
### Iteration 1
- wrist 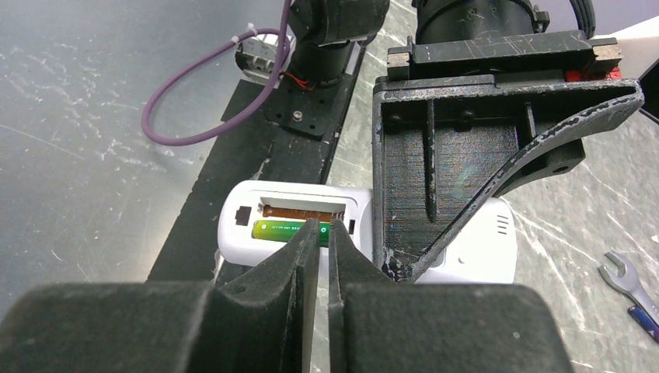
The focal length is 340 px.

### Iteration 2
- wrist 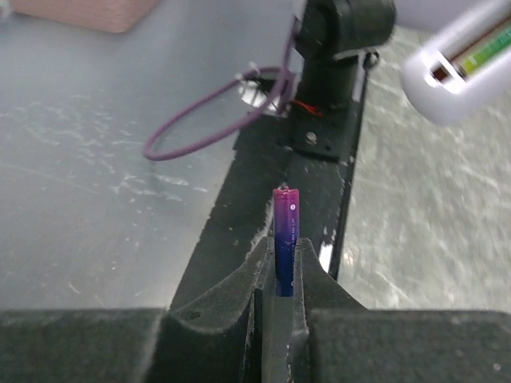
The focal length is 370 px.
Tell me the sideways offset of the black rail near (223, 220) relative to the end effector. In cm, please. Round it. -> left 6 cm
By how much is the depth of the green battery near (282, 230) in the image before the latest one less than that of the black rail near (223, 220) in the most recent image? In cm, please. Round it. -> 17 cm
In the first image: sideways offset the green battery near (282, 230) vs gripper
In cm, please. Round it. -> left 2 cm
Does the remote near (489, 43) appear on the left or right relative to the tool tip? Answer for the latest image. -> right
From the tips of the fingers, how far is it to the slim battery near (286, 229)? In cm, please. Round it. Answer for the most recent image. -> 1 cm
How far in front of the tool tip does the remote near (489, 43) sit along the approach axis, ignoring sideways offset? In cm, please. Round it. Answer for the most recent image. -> 10 cm
